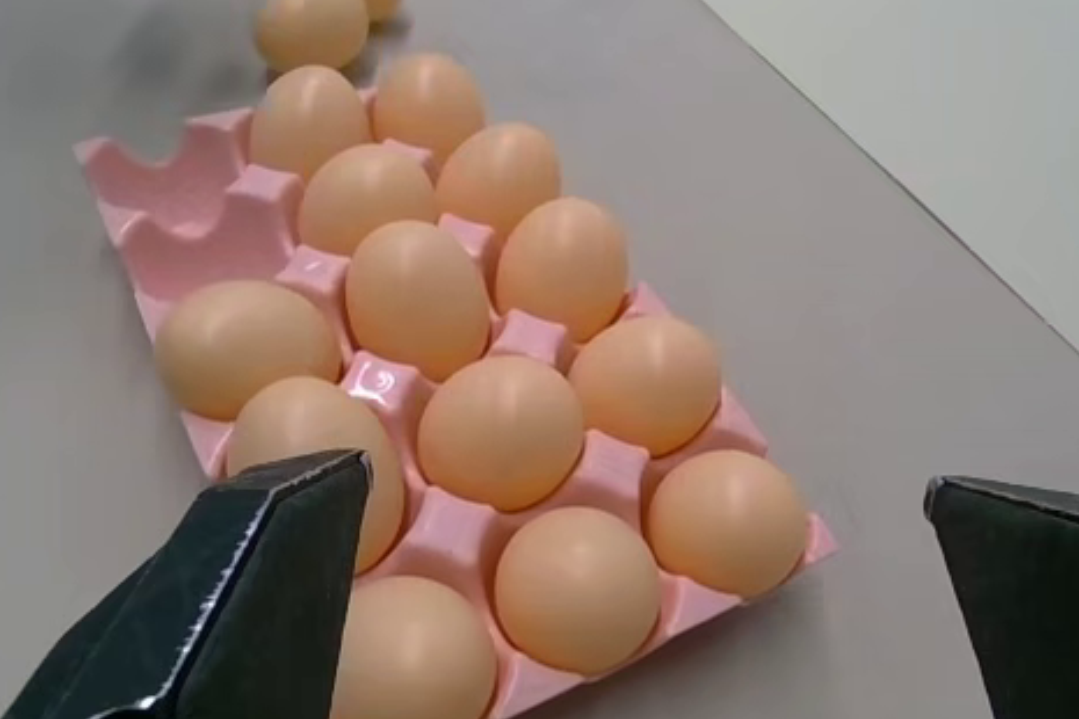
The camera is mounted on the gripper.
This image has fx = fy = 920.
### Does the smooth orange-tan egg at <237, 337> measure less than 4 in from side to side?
yes

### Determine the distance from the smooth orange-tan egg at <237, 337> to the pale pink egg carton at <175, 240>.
about 7.0 cm

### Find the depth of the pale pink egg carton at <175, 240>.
about 27.6 cm

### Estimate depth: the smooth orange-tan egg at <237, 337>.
about 22.9 cm

